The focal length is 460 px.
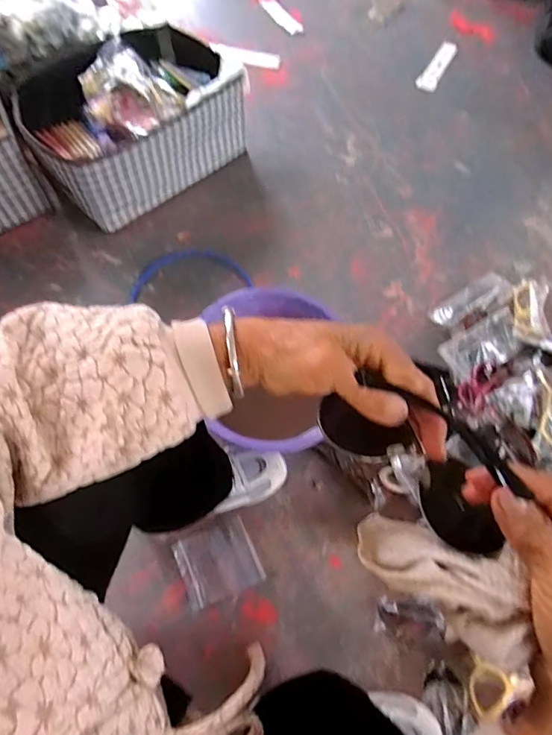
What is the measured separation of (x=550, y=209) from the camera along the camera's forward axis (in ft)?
3.700

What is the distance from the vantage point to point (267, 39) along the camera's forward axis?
1.550m

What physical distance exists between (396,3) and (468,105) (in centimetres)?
61.8

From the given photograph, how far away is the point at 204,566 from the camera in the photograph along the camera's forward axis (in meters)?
0.715

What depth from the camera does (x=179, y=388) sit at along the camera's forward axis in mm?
289

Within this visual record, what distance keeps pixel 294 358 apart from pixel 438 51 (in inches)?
64.40

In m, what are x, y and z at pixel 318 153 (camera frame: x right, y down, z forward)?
(0.108, -0.546, 1.187)

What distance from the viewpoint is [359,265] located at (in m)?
1.003

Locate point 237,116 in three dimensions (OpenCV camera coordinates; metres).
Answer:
(-0.089, -0.583, 1.079)

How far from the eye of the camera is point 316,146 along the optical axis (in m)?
1.195

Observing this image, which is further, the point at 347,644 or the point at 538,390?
the point at 538,390

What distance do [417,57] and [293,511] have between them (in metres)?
1.441

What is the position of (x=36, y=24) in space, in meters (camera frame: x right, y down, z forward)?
(-0.549, -0.788, 1.067)

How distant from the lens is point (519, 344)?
89.5 centimetres

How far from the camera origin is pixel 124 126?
1.033 m

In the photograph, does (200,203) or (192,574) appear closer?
(192,574)

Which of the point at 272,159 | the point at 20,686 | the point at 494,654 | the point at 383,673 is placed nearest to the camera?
the point at 20,686

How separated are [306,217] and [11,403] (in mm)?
936

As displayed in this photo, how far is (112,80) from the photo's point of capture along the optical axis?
102.0 centimetres

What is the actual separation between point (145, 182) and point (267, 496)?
2.332ft

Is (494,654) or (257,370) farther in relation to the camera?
(257,370)

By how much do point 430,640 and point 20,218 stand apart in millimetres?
1110

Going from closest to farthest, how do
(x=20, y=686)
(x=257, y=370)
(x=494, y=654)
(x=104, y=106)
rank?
(x=20, y=686), (x=494, y=654), (x=257, y=370), (x=104, y=106)
